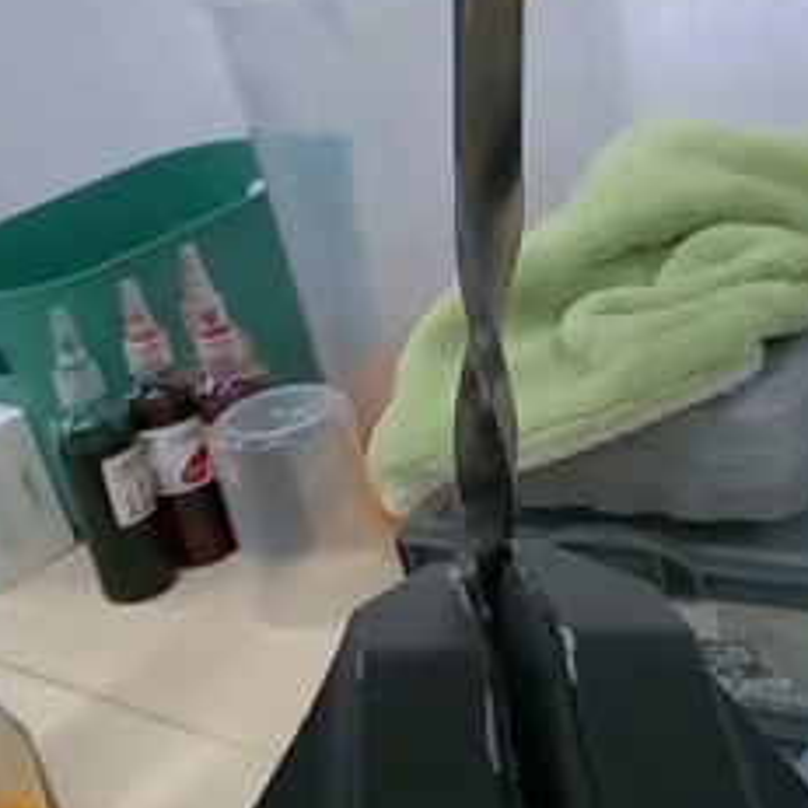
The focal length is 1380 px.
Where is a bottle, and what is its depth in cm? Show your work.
Location: (117, 508)
Edges: (58, 308), (145, 599)
Apparent size = sqrt((145 - 58)^2 + (599 - 308)^2) = 304 px
Actual size ≈ 14.3 cm
Distance = focal length * actual size / apparent size = 1380 * 14.3 / 304 = 64.9 cm
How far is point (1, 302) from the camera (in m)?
0.660
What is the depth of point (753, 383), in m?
0.384
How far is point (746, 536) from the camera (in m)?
0.400
